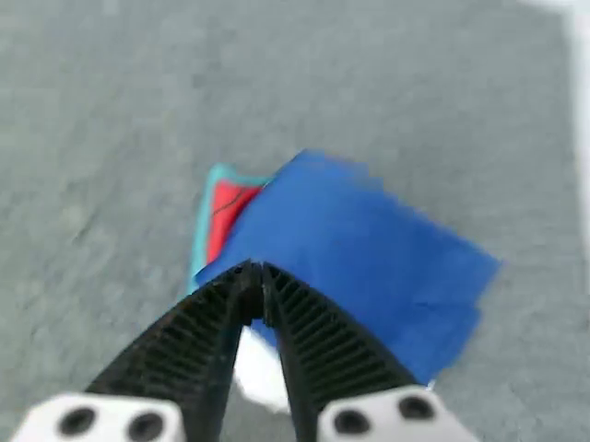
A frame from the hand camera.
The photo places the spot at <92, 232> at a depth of 30.3 centimetres.
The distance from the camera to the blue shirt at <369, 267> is 30.4 centimetres.
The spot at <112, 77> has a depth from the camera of 32.0 centimetres.
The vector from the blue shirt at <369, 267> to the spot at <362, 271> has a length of 0.6 centimetres.
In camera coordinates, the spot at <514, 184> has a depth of 41.1 centimetres.
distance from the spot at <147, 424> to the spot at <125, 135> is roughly 28.0 centimetres
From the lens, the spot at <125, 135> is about 31.7 centimetres away.
